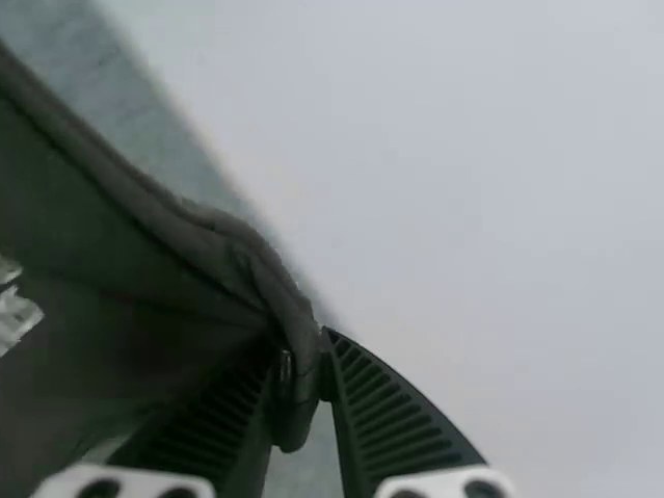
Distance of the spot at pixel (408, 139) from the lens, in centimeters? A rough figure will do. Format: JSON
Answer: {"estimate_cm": 35}
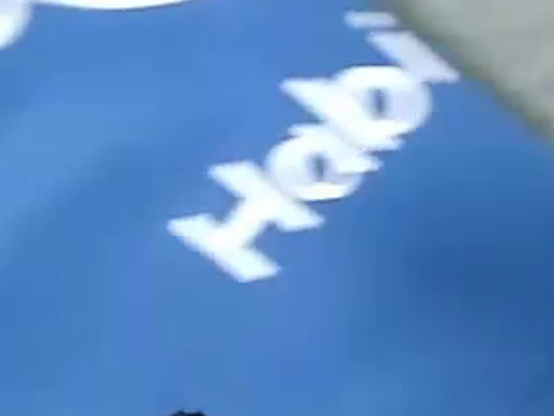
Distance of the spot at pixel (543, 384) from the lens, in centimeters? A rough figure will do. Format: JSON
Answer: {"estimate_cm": 18}
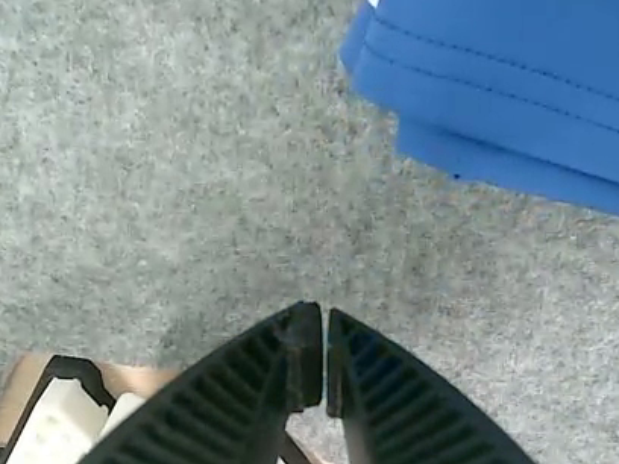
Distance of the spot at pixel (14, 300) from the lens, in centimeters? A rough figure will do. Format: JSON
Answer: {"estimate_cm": 25}
